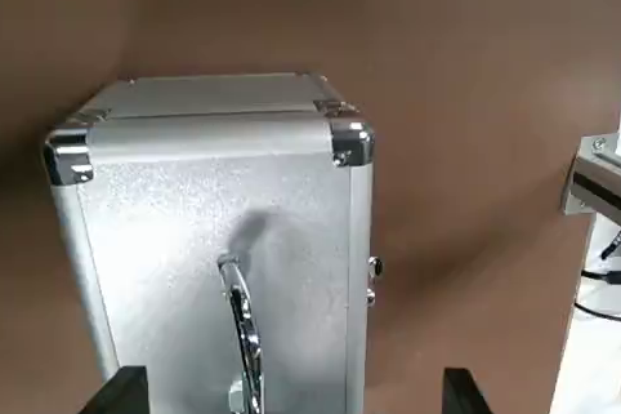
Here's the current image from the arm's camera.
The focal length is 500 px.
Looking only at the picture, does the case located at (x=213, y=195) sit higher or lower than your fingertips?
In the picture, the case located at (x=213, y=195) appears higher than the fingertips.
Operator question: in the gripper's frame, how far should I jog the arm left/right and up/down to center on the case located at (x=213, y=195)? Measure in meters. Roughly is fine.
The alignment correction needed for the case located at (x=213, y=195) in the gripper's own frame is 0.05 m to the left and 0.05 m up.
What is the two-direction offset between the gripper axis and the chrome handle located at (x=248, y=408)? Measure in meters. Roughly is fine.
You'd move 0.03 m to the left and 0.06 m down.
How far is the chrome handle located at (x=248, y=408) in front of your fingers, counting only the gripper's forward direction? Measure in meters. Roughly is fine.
About 0.08 m, forward only.
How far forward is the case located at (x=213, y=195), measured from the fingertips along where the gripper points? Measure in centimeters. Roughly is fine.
Roughly 9 cm.
